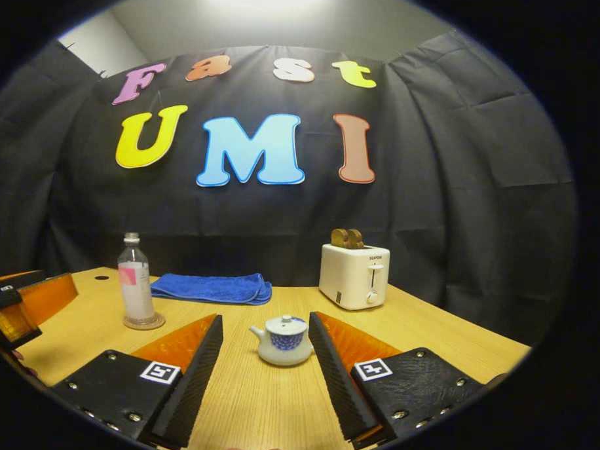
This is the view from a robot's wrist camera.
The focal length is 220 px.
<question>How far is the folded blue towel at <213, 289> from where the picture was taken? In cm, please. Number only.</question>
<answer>51.5</answer>
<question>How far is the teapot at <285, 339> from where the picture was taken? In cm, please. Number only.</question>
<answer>23.3</answer>
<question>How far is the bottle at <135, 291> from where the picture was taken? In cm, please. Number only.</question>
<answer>26.8</answer>
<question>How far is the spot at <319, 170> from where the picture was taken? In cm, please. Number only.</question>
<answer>68.6</answer>
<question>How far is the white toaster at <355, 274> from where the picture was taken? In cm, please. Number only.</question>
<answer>45.8</answer>
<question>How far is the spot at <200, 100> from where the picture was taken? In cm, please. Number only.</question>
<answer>62.6</answer>
